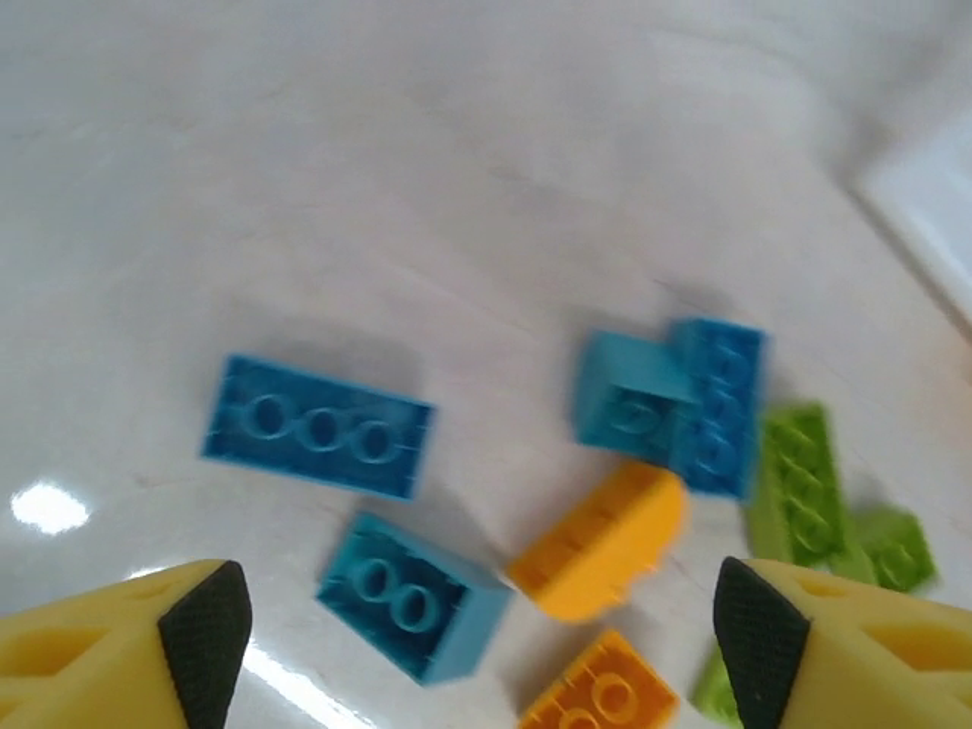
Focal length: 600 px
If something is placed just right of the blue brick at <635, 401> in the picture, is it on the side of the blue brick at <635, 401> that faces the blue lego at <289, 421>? no
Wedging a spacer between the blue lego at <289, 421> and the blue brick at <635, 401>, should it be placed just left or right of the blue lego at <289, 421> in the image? right
